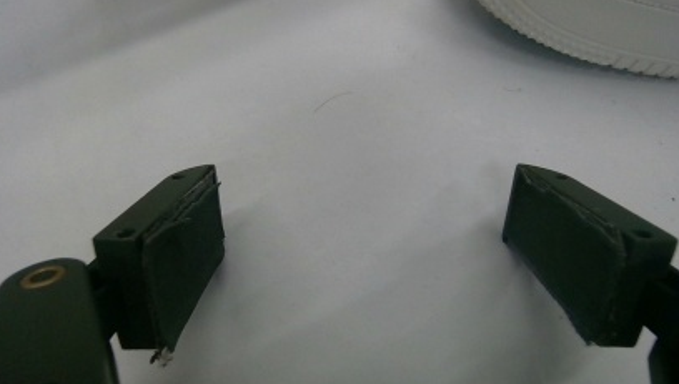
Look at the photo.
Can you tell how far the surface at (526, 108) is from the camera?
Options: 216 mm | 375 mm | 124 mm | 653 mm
124 mm
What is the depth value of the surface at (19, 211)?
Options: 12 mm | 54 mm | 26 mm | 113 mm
113 mm
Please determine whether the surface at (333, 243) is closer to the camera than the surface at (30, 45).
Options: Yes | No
Yes
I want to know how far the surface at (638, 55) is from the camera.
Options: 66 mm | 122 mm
122 mm
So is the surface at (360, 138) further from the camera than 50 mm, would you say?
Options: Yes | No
Yes
